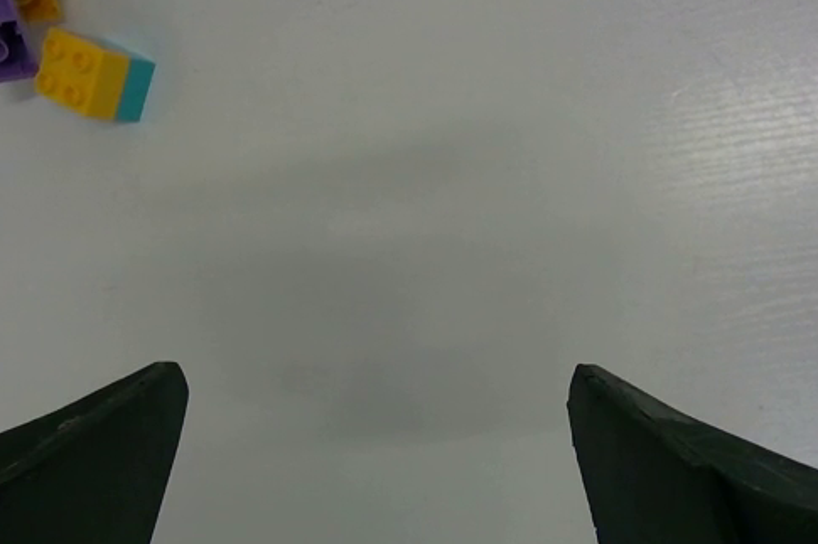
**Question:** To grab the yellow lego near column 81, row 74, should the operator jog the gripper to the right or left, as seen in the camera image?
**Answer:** left

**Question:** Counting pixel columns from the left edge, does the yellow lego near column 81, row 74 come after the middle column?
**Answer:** no

